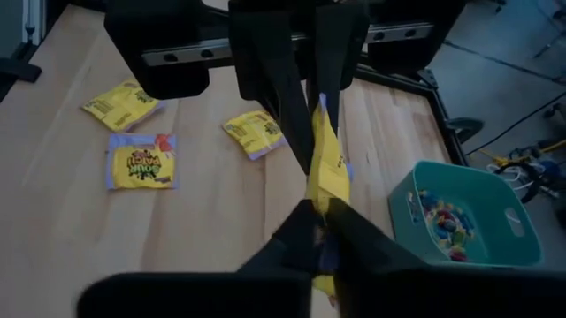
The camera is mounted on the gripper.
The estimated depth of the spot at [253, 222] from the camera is 375 mm.
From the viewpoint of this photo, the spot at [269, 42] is 139 mm away.
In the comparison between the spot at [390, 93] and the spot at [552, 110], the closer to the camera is the spot at [390, 93].
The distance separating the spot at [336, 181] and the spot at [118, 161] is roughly 330 mm.
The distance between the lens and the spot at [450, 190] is 494 mm.
